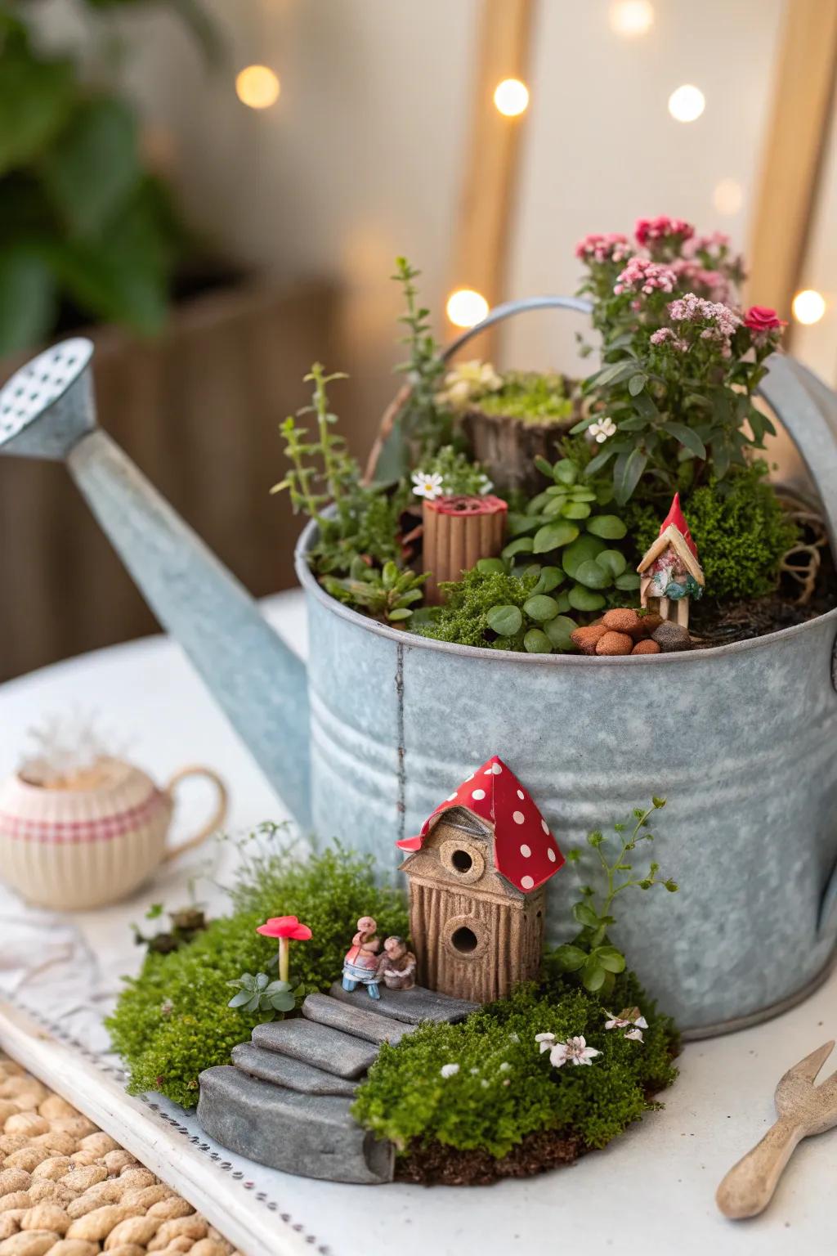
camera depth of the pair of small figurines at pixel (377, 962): 0.872m
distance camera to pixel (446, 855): 0.855m
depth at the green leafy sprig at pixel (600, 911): 0.877m
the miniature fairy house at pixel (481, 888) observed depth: 0.852m
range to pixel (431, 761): 0.878m
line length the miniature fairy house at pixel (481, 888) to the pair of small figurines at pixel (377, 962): 0.057m
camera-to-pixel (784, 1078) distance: 0.871m
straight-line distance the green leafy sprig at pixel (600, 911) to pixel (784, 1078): 0.102m
